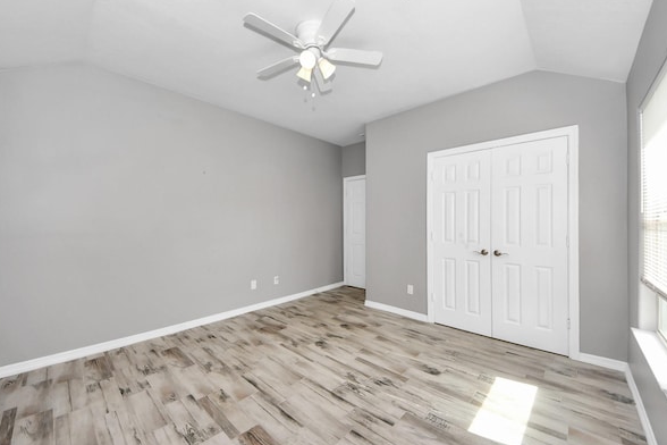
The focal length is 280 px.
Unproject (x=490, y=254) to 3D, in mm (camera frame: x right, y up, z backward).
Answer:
(1710, -355, -3046)

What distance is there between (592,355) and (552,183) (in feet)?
5.21

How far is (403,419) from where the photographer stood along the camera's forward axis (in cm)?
180

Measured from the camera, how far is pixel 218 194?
3658mm

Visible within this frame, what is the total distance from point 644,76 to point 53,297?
4.96m

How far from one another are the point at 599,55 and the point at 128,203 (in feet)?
14.6

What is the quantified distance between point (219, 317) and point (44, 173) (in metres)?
2.33

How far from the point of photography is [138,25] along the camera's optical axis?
2.18m

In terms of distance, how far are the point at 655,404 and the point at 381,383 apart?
62.1 inches

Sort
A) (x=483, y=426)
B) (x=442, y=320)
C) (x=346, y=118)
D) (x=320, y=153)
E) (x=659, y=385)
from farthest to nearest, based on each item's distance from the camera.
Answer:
1. (x=320, y=153)
2. (x=346, y=118)
3. (x=442, y=320)
4. (x=483, y=426)
5. (x=659, y=385)

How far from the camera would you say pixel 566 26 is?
6.50 ft

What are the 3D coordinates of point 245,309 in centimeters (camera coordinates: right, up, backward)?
(-126, -124, -387)

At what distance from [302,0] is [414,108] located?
7.06ft

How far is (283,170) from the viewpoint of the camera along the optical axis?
14.5 ft

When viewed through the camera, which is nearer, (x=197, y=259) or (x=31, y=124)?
(x=31, y=124)

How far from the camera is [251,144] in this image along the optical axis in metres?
4.01

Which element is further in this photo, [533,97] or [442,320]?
[442,320]

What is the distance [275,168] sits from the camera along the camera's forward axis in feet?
14.2

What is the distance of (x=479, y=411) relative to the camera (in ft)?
6.18

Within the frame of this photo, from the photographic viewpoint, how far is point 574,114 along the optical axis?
8.50 feet

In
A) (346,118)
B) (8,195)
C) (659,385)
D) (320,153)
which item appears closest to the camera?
(659,385)

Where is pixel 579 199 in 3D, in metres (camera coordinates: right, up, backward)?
(2.23, 0.21, -2.57)

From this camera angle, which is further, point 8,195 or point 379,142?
point 379,142
